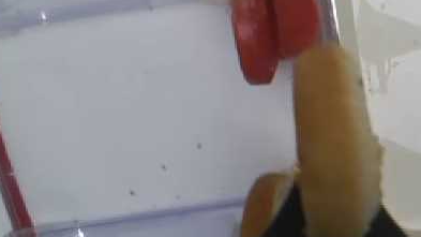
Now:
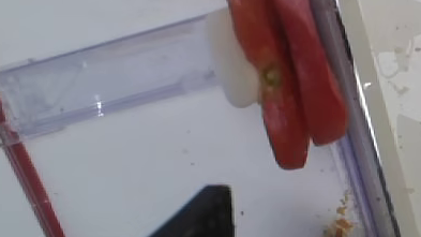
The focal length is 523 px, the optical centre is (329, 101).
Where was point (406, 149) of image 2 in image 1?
[376, 92]
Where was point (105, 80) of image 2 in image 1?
out of view
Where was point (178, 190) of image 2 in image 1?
[133, 113]
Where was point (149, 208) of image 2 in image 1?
[99, 130]
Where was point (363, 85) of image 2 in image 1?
[339, 18]
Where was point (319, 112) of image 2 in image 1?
[291, 12]
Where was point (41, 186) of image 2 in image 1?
out of view
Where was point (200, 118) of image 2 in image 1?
[165, 37]
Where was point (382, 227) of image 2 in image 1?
hidden
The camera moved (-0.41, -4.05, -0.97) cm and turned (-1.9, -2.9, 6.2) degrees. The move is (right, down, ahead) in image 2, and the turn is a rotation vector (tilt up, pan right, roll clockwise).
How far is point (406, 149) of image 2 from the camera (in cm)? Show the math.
In image 1: (376, 92)
Lens distortion: small
Corrected for the turn = (376, 92) rotated by (1.9, 2.9, -6.2) degrees = (401, 68)
Parallax in y = 68 − 149 = -81 px
Pixels from centre = 68 − 101 = -33 px
Depth = (focal length × move down − pixels from centre × move ahead) ÷ parallax = (523 × (-4.05) − (-33) × (-0.97)) ÷ (-81) = (-2118.15 − 32.01) ÷ (-81) = -2150.16 ÷ (-81) = 26.5 cm
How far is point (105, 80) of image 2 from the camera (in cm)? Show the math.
In image 1: out of view, so can't triangulate
Depth ≈ 26.3 cm
